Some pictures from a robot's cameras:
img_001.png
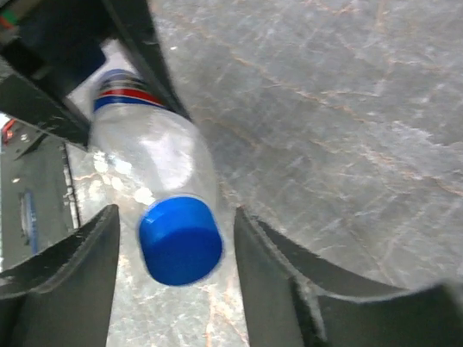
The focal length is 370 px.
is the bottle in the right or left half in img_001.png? Left
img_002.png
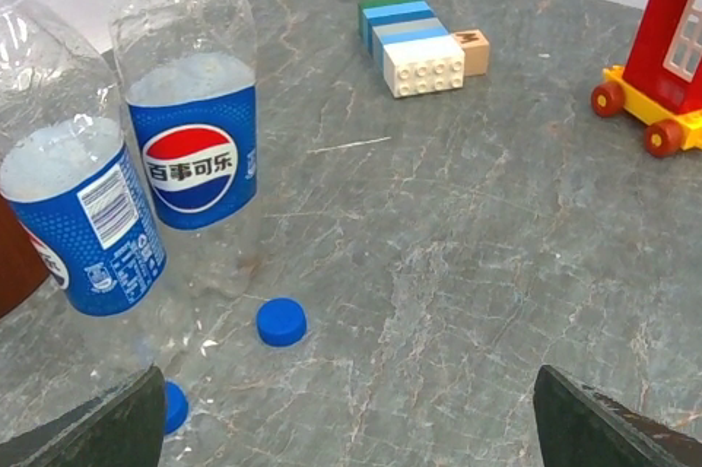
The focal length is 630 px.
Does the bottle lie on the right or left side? Left
